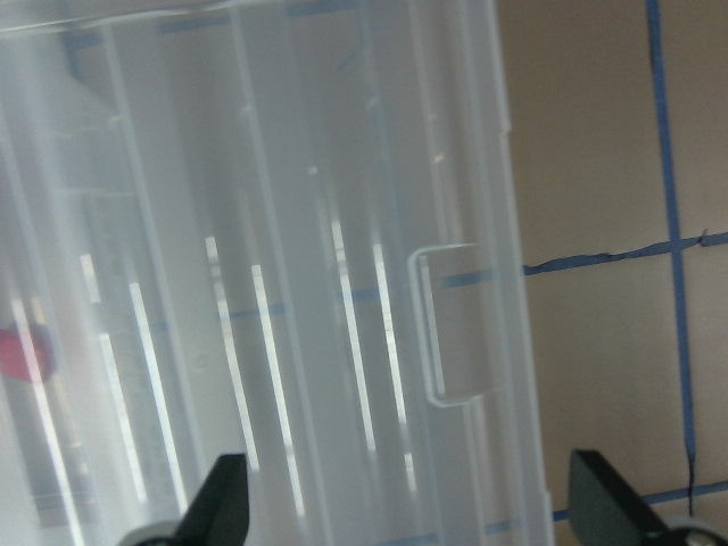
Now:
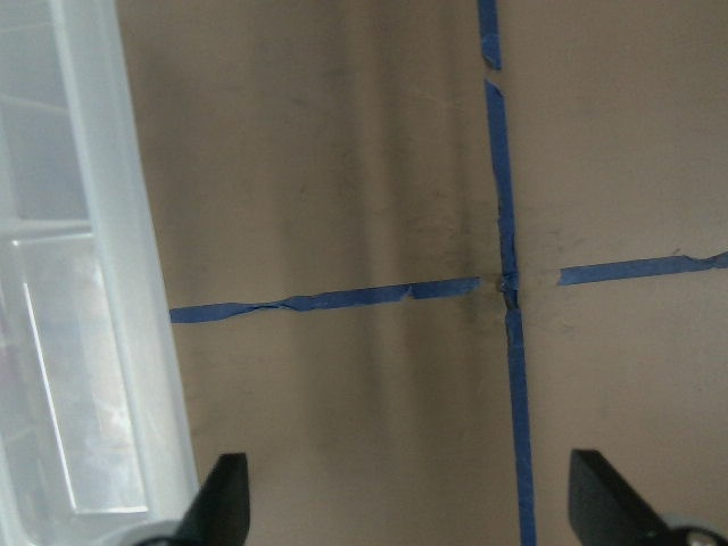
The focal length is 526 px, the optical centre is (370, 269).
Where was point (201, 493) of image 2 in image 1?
on the gripper
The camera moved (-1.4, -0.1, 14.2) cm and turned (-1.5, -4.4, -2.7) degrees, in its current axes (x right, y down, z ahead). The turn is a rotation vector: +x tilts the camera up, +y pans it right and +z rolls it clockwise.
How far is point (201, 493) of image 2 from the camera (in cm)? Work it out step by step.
Same point in image 1: it moves with the camera, so can't triangulate
Depth by eye: about 12.3 cm
